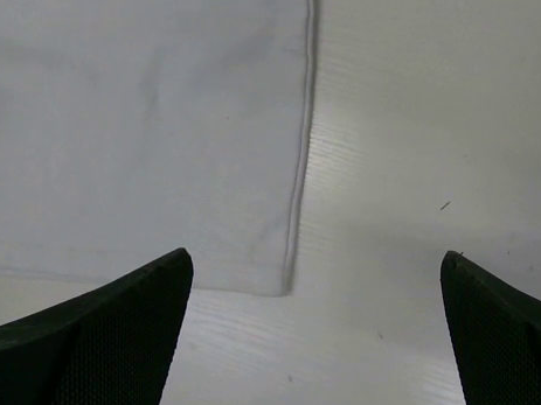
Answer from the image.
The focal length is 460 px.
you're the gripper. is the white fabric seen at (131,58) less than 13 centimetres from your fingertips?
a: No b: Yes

a

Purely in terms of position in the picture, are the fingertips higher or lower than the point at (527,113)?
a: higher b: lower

b

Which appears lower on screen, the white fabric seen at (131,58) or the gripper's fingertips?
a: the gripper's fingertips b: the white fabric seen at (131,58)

a

